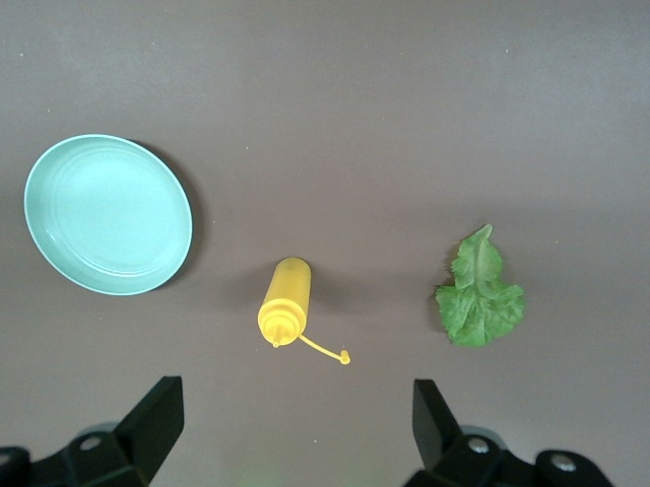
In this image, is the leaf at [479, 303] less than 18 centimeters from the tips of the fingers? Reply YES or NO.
NO

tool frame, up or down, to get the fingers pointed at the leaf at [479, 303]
down

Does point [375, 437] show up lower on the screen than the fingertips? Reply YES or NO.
YES

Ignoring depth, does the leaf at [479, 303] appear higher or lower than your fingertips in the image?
higher

